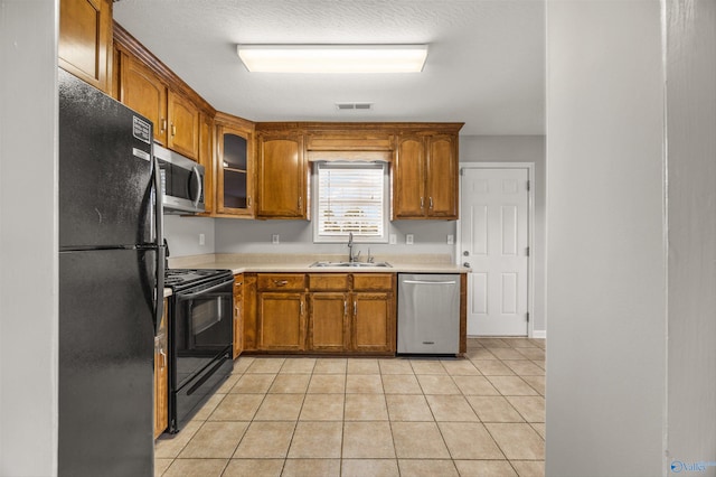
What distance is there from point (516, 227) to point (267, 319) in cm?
300

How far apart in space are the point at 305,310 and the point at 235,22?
243 cm

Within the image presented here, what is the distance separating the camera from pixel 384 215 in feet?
13.6

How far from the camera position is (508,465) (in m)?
1.88

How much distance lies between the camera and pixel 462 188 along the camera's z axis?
4289 mm

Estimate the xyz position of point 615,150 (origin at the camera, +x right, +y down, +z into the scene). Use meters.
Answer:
(0.41, -0.14, 0.58)

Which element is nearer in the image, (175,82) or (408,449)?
(408,449)

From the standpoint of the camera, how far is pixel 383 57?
235cm

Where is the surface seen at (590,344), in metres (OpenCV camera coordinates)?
(0.42, 0.19, 0.66)

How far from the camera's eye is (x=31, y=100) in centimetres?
69

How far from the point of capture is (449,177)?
12.5 ft

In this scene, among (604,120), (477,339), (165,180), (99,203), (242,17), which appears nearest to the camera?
(604,120)

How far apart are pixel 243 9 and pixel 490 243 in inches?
135

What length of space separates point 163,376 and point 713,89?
2.47m

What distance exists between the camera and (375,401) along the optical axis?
2600mm

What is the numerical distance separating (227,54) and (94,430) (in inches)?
87.4

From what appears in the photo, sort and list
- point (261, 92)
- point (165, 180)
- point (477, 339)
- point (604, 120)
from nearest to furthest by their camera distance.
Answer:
point (604, 120) → point (165, 180) → point (261, 92) → point (477, 339)

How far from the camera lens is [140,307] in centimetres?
142

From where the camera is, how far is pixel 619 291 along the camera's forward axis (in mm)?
571

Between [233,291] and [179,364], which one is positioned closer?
[179,364]

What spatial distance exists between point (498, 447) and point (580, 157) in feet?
6.36

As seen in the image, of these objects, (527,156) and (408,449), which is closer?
(408,449)

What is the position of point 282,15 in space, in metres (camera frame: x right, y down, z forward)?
(-0.42, -1.23, 2.00)
